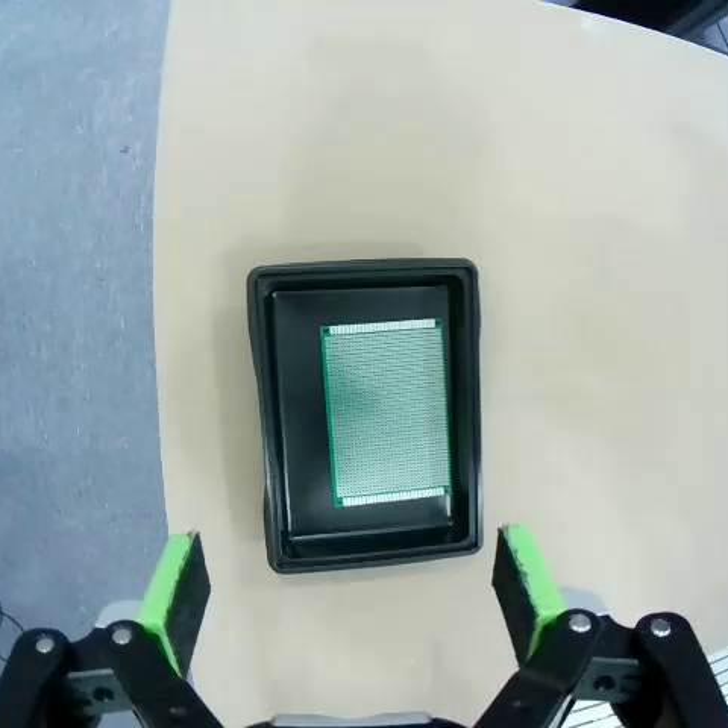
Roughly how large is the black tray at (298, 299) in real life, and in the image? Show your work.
Physical size ~ 18.9 cm
Opposite edges: (361, 262), (376, 565)
Size in pixels = sqrt((376 - 361)**2 + (565 - 262)**2) = 303 px
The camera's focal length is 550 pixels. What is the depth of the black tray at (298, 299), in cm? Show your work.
Distance = focal length * physical size / size in pixels = 550 * 18.9 / 303 = 34.3 cm
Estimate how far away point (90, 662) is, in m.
0.093
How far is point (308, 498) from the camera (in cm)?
35.3
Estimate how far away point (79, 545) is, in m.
1.208
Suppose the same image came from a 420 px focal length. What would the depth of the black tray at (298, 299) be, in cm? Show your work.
Distance = focal length * physical size / size in pixels = 420 * 18.9 / 303 = 26.2 cm
